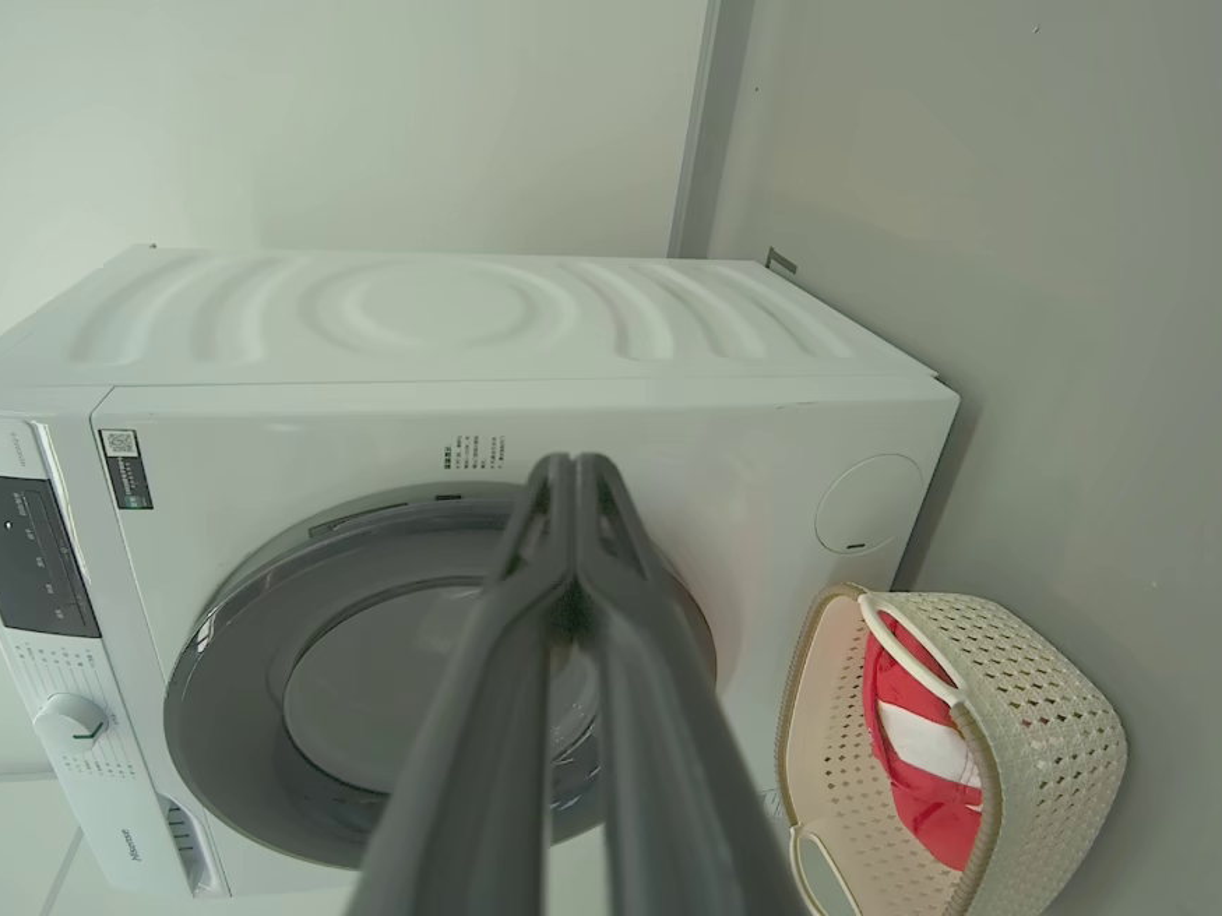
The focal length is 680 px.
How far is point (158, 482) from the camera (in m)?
0.473
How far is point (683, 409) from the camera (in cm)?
52.4
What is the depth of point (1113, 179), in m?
0.479
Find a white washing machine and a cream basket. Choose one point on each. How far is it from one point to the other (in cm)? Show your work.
White washing machine: at (236, 446), depth ≈ 47.2 cm
Cream basket: at (1036, 722), depth ≈ 44.9 cm
Difference in the image plane ≈ 58.1 cm
Depth difference = 47.2 − 44.9 = 2.3 cm
Total distance = √(difference in the image plane² + depth difference²) = √(58.1² + 2.3²) = 58.1 cm
